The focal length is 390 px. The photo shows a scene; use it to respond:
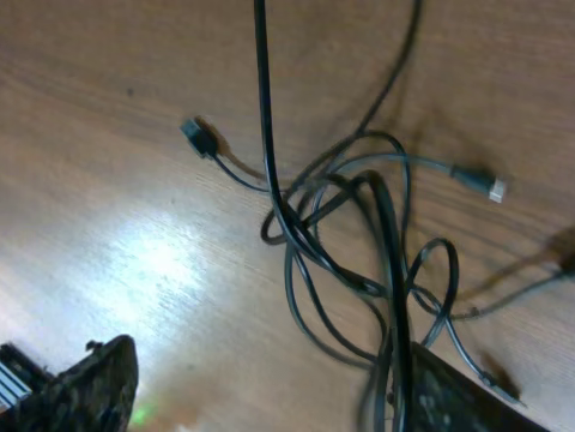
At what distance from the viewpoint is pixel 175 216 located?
304 mm

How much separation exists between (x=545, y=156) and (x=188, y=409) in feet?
1.07

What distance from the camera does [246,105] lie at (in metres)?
0.26

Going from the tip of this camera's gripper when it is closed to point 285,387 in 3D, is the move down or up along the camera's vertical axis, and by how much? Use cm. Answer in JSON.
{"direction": "down", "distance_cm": 9.1}

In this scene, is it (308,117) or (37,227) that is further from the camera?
(37,227)

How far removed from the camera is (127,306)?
13.81 inches

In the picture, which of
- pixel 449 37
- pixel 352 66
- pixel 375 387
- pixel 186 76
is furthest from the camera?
pixel 186 76

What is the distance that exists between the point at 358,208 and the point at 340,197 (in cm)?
1.3

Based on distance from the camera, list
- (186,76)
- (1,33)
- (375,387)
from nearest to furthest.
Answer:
(375,387)
(186,76)
(1,33)

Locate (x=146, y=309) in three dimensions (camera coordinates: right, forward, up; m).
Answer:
(-0.125, 0.339, -0.082)

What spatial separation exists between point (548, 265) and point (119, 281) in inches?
12.75

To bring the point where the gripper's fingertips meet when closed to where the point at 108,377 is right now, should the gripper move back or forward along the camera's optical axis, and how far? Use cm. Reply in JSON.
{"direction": "back", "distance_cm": 1.8}

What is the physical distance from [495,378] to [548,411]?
0.091 ft

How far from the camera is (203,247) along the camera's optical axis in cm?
29.7

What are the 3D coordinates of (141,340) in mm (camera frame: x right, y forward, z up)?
(-134, 351, -114)

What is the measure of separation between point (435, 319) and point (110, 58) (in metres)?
0.30

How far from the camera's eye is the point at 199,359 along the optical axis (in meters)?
0.32

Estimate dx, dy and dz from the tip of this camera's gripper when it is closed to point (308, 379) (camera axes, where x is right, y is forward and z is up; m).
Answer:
(0.019, 0.181, -0.081)

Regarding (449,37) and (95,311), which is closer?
(449,37)

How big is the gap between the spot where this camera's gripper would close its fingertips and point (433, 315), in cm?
16.2

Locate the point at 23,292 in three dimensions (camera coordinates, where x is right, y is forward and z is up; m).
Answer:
(-0.304, 0.430, -0.087)

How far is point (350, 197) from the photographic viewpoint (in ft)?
0.78

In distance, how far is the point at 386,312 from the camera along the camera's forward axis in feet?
0.79

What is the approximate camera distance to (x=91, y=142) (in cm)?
33.2

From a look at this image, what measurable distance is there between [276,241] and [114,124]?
0.566ft

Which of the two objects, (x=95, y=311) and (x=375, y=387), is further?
(x=95, y=311)

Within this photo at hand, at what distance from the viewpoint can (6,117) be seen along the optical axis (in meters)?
0.38
